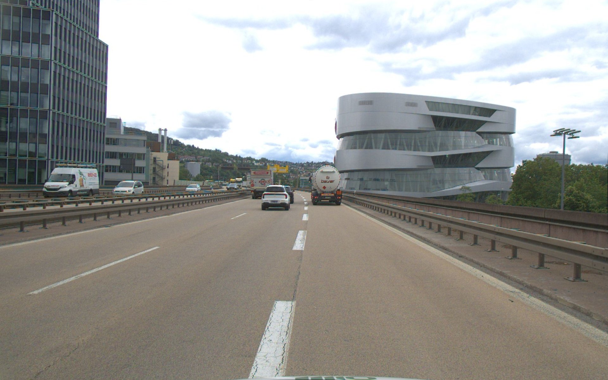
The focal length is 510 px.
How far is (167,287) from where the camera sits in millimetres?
7902

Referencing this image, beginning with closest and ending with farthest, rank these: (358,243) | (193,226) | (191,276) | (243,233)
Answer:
(191,276) → (358,243) → (243,233) → (193,226)

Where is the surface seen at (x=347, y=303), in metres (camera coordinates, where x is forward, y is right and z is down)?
(6.91, 0.52, 1.50)

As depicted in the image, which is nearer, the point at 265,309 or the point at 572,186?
the point at 265,309

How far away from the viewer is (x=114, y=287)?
775 cm

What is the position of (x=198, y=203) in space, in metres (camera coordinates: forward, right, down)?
(40.58, -8.76, 1.23)

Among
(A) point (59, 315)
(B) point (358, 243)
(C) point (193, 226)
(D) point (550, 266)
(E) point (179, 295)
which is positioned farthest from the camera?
(C) point (193, 226)

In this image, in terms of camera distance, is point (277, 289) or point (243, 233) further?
point (243, 233)

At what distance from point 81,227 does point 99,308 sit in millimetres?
12455

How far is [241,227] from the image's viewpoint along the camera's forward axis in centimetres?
1919

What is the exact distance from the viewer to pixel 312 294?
7.45 meters

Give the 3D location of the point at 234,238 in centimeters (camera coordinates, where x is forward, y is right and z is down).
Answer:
(1529, -222, 148)

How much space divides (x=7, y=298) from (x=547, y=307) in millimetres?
7314

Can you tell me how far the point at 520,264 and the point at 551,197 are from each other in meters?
71.7

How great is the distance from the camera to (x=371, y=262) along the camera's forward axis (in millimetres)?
10665

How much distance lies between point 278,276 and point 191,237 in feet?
23.2

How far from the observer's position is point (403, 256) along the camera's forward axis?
38.7ft

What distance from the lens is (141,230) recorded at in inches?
707

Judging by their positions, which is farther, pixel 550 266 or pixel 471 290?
pixel 550 266

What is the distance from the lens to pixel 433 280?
8695mm

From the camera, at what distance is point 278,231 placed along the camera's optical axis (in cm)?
1773

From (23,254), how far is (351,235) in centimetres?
951

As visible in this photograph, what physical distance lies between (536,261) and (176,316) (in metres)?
7.60
